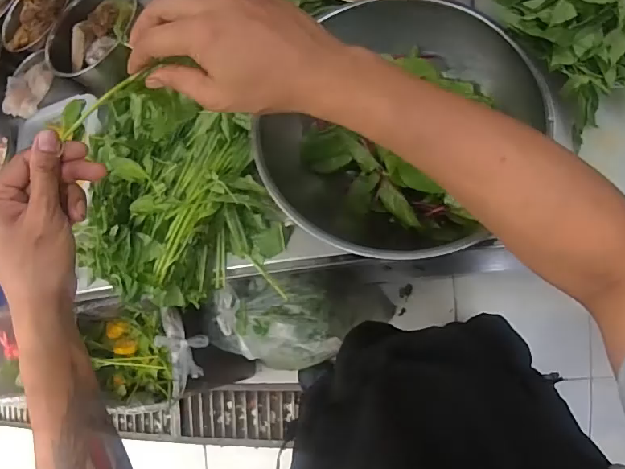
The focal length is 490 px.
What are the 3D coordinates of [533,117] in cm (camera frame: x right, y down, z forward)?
(25.7, -14.6, 52.7)

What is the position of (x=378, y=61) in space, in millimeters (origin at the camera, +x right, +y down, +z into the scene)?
(42, -109, 294)

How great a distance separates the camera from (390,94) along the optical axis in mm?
287

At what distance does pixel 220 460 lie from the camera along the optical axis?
1.46 m

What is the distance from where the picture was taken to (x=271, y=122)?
1.941 ft

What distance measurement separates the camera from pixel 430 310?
135.6cm

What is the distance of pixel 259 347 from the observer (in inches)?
41.02

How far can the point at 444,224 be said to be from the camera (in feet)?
1.75

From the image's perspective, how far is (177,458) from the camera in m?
1.51

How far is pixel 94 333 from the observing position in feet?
3.78

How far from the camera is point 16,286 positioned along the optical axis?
28.6 cm
